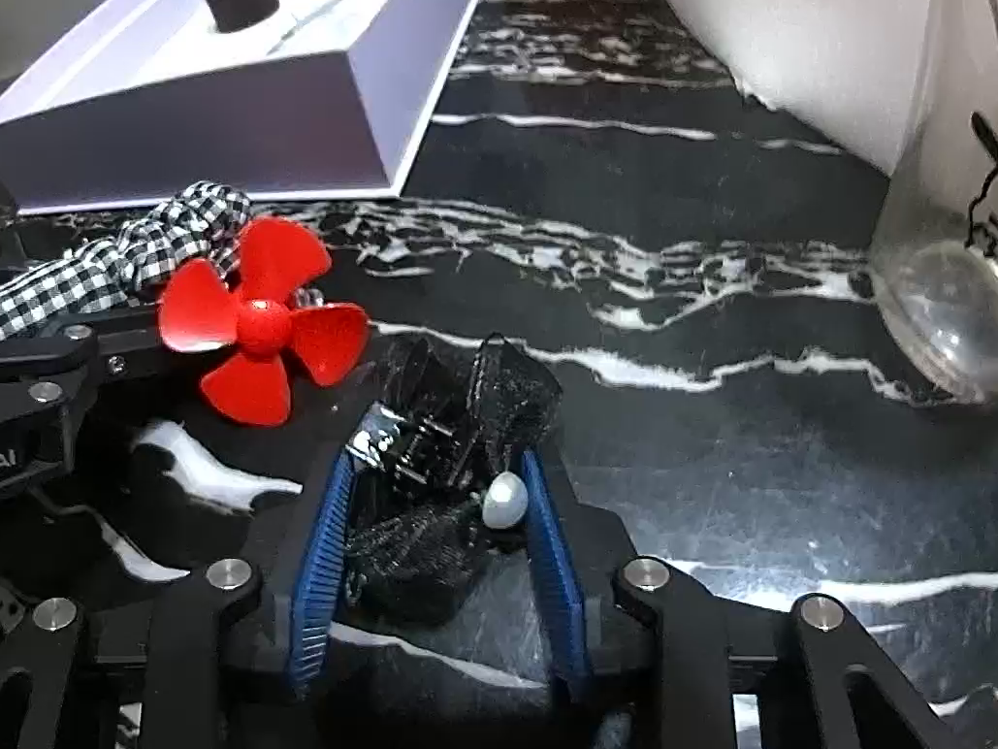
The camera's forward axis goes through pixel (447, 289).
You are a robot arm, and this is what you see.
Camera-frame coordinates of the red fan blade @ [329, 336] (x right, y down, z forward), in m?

(-0.029, 0.009, 0.157)

